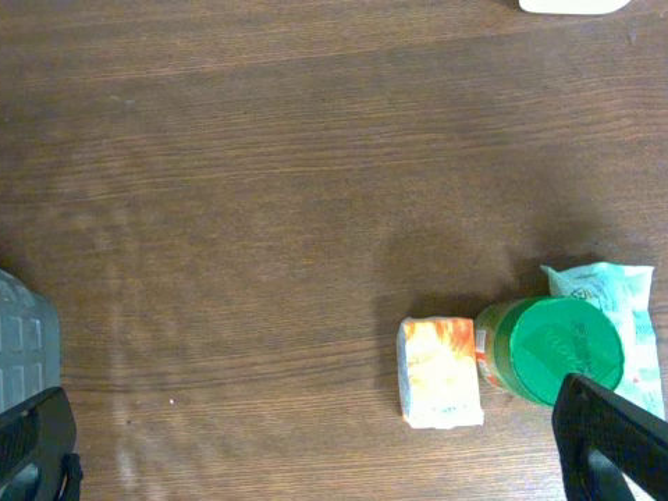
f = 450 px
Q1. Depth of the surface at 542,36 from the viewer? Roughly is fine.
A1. The surface at 542,36 sits about 40 centimeters away.

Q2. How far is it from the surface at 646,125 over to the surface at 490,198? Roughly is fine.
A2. It comes to 14 centimeters.

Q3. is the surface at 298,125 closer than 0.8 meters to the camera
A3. Yep.

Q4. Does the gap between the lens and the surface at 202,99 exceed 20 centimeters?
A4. Yep.

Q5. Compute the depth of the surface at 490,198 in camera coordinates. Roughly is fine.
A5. Looks like 38 centimeters.

